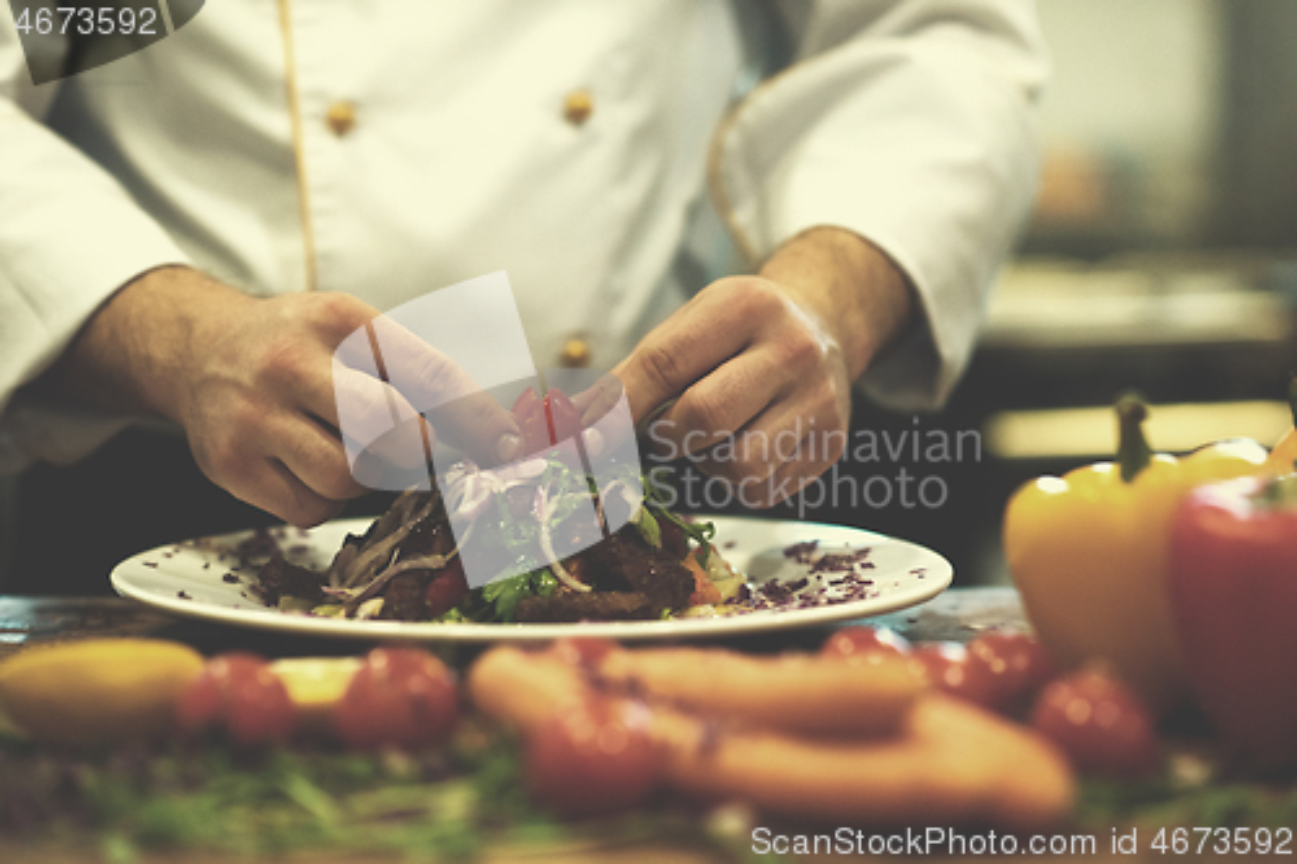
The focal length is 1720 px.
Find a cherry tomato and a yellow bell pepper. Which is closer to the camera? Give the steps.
Cherry tomato: pixel (1098, 725), depth: about 46.2 cm
Yellow bell pepper: pixel (1114, 553), depth: about 53.0 cm
Depths: 46.2 < 53.0
Closer to the camera: cherry tomato
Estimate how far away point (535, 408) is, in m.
0.657
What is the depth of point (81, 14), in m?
0.785
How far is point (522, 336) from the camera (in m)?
0.785
